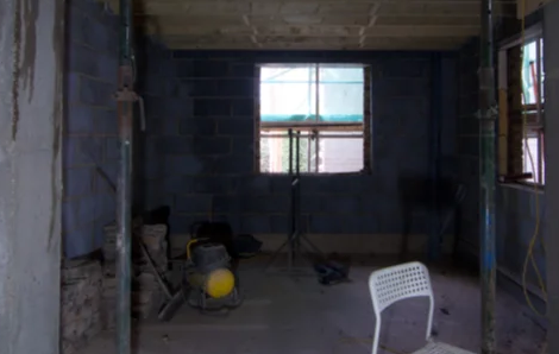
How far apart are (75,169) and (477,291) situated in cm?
351

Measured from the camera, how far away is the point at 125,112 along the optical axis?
204 cm

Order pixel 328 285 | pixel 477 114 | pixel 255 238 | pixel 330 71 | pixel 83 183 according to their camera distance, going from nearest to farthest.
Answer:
pixel 477 114, pixel 83 183, pixel 328 285, pixel 255 238, pixel 330 71

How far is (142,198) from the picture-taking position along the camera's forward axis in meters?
5.29

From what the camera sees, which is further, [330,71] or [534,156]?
[330,71]

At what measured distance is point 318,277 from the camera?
486 centimetres

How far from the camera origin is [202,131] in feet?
18.4

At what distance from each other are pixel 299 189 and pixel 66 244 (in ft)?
8.90

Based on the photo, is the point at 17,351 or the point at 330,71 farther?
the point at 330,71

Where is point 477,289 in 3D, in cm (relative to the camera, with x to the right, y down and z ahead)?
(181, 102, 442)

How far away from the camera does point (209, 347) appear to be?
3.36 metres

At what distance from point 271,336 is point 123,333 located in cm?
159

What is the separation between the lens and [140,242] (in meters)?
3.88

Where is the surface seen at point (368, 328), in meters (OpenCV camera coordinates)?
(0.66, 1.10, 3.63)

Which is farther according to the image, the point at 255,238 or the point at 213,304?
the point at 255,238

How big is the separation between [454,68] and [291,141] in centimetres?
206

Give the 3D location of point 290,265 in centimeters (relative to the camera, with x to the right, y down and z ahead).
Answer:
(13, 90, 511)

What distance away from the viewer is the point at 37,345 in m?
2.26

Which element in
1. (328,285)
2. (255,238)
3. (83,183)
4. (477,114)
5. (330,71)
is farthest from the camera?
(330,71)

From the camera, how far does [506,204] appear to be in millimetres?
4187

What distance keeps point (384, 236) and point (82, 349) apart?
3435 mm

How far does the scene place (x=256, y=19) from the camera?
4.17m

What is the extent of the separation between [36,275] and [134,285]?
5.59 ft
